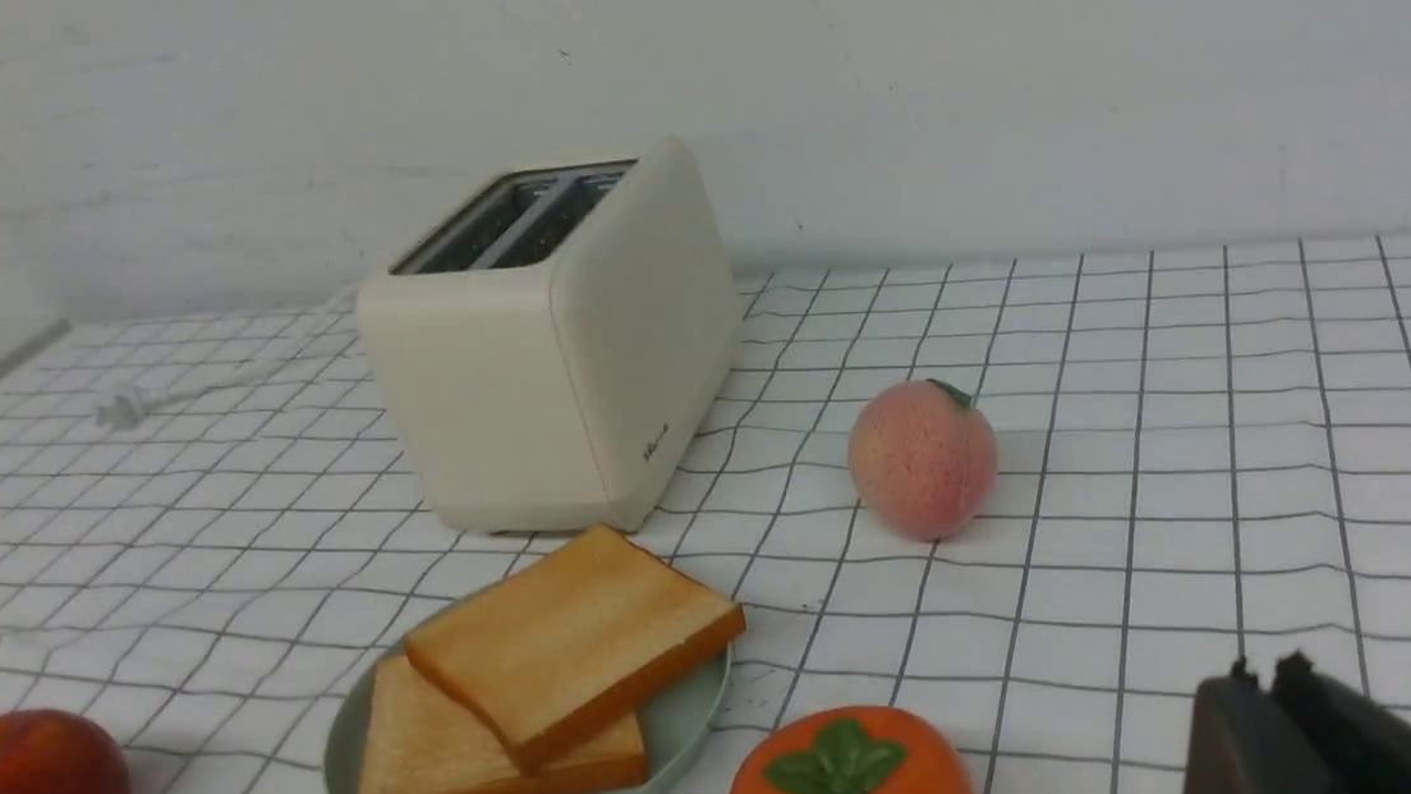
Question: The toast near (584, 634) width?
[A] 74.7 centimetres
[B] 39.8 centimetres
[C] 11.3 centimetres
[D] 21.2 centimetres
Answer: [C]

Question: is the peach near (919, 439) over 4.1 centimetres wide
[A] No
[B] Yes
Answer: [B]

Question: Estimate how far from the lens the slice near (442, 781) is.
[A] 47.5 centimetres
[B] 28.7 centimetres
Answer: [A]

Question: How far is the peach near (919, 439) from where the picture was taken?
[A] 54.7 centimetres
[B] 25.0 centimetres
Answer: [A]

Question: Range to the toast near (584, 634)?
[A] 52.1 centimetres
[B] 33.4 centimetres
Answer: [A]

